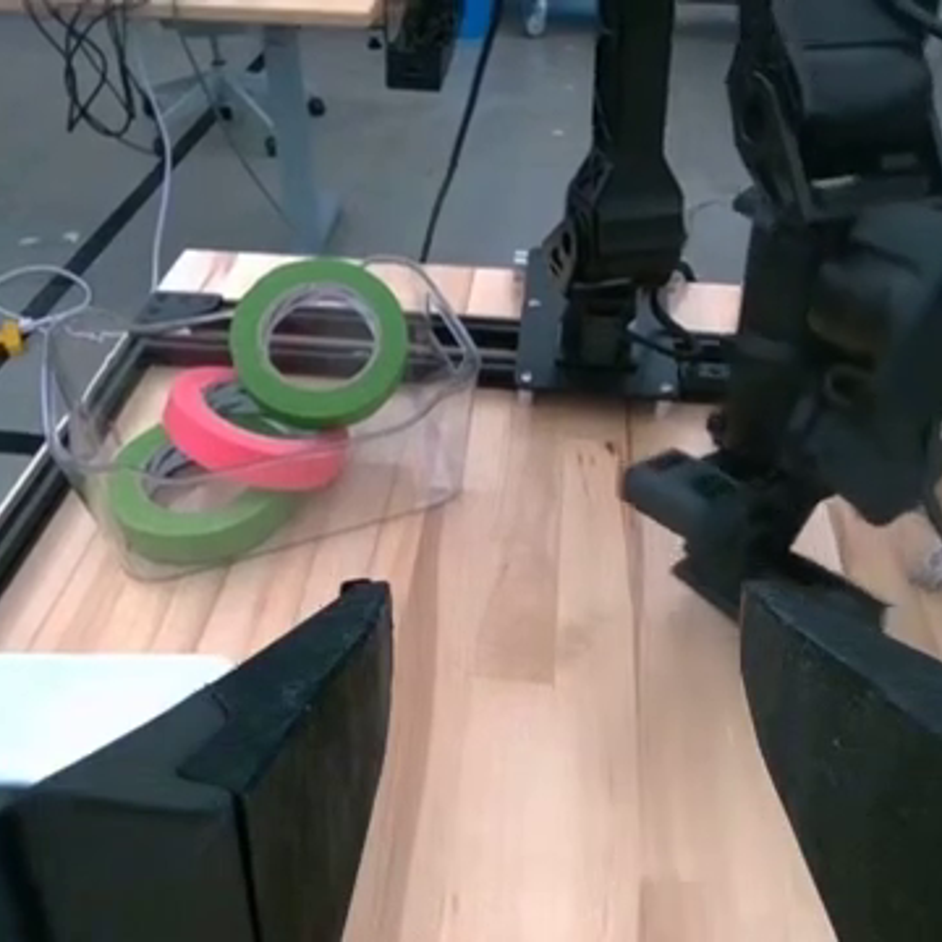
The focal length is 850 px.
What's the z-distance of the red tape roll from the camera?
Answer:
It's 527 mm away.
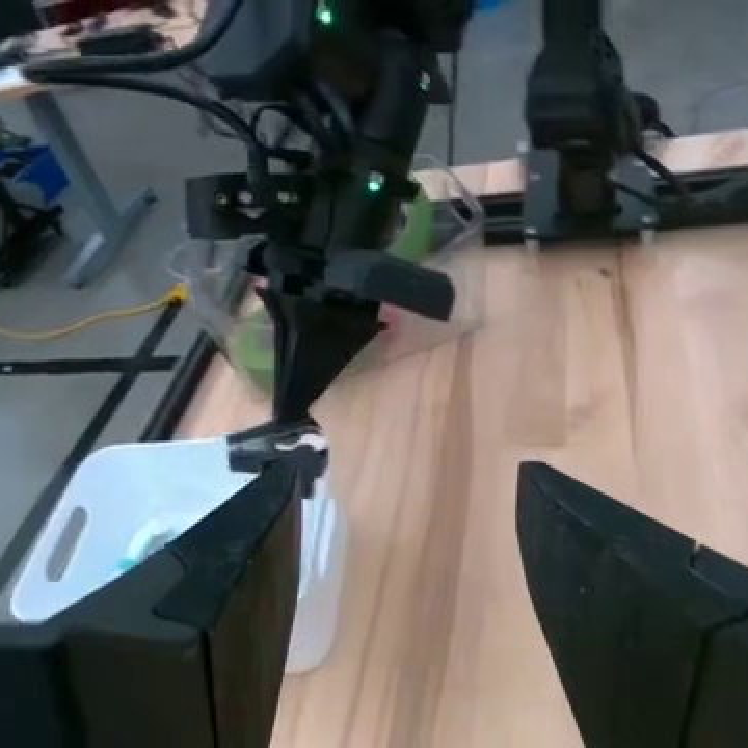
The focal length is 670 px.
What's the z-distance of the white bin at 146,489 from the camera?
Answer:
It's 510 mm away.
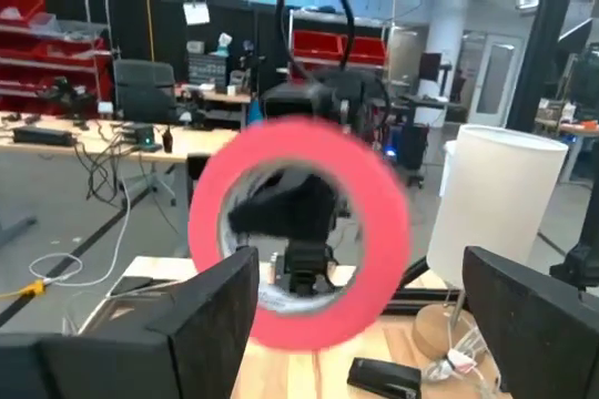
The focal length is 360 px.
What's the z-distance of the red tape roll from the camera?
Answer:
It's 174 mm away.
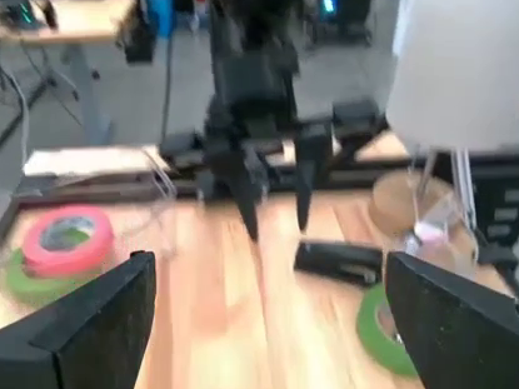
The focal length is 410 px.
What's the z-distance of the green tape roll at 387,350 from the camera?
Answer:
It's 450 mm away.
